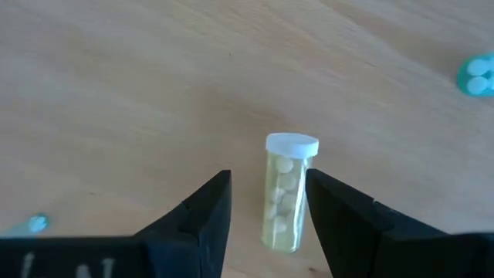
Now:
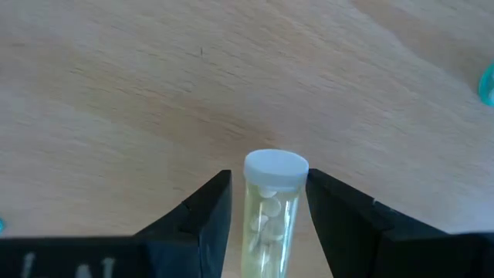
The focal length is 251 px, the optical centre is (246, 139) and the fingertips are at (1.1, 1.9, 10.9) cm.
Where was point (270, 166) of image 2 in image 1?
[287, 144]
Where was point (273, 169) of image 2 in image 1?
[289, 145]
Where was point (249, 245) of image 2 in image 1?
[269, 214]
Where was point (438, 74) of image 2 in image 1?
[422, 70]
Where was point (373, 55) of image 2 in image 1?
[366, 56]
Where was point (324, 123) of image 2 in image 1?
[330, 112]
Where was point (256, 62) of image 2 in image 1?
[272, 62]
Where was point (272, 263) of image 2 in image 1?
[288, 232]
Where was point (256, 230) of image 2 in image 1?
[275, 201]
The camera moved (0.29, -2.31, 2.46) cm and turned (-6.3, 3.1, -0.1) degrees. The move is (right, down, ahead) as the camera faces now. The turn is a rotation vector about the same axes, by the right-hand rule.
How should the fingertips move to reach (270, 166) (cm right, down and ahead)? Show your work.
Same point in image 1: (287, 144)
Lens distortion: small
With the camera's turn undone = (287, 144) rotated by (6.3, -3.1, 0.1) degrees = (273, 116)
Disparity in y = 116 - 166 = -50 px
Pixels from centre = 116 - 139 = -23 px
Depth = (focal length × move down - pixels from centre × move ahead) / disparity = (251 × (-2.31) - (-23) × 2.46) / (-50) = (-579.81 - (-56.58)) / (-50) = -523.23 / (-50) = 10.5 cm
Right of the camera = (x - centre x) × depth / focal length = (270 - 246) × 10.5 / 251 = 1.0 cm
Down from the camera = (y - centre y) × depth / focal length = (166 - 139) × 10.5 / 251 = 1.1 cm
From the fingertips = (right, down, depth) - fingertips = (1.0, 1.1, 10.5) - (1.1, 1.9, 10.9) = (-0.1, -0.8, -0.4) cm
Is that point where the fingertips would close? yes
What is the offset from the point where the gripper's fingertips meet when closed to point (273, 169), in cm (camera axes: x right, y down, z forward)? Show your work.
Same point in image 1: (289, 145)
Lens distortion: small
With the camera's turn undone = (289, 145) rotated by (6.3, -3.1, 0.1) degrees = (275, 117)
Disparity in y = 117 - 169 = -52 px
Pixels from centre = 117 - 139 = -22 px
Depth = (focal length × move down - pixels from centre × move ahead) / disparity = (251 × (-2.31) - (-22) × 2.46) / (-52) = (-579.81 - (-54.12)) / (-52) = -525.69 / (-52) = 10.1 cm
Right of the camera = (x - centre x) × depth / focal length = (273 - 246) × 10.1 / 251 = 1.1 cm
Down from the camera = (y - centre y) × depth / focal length = (169 - 139) × 10.1 / 251 = 1.2 cm
From the fingertips = (right, down, depth) - fingertips = (1.1, 1.2, 10.1) - (1.1, 1.9, 10.9) = (0.0, -0.7, -0.8) cm
Is that point where the fingertips would close? yes
